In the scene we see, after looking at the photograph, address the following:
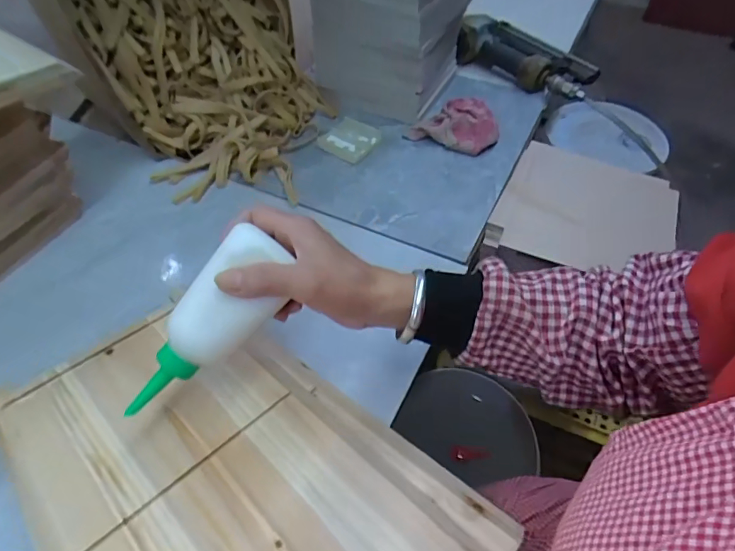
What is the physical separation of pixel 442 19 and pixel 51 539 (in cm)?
68.9

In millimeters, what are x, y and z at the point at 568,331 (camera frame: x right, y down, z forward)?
(146, 41, 338)

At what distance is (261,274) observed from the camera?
31.0cm

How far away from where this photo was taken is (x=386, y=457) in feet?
1.24

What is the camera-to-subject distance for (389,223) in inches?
22.64

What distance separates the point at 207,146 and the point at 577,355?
560 mm

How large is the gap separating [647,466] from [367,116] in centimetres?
61.5

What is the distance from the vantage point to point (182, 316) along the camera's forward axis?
32.0 centimetres

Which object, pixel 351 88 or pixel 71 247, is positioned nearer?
pixel 71 247

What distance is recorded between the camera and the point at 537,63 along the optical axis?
2.388 ft

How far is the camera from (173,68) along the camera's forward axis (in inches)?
26.72

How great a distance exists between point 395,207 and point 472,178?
0.402 feet

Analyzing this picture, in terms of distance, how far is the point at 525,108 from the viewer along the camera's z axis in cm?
72.8

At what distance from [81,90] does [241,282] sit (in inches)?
29.21

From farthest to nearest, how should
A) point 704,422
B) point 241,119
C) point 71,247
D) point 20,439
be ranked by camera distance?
point 241,119 > point 71,247 > point 20,439 > point 704,422

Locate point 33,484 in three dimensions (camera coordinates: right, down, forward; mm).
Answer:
(-242, 151, 336)

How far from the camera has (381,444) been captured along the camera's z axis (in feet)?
1.27

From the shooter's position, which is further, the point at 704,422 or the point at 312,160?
the point at 312,160

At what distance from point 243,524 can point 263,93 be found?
56.8 centimetres

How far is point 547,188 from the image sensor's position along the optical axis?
0.63 meters

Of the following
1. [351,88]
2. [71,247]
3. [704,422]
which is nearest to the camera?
[704,422]

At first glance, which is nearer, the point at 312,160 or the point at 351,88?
the point at 312,160

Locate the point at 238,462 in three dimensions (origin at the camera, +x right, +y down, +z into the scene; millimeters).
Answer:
(-98, 142, 354)
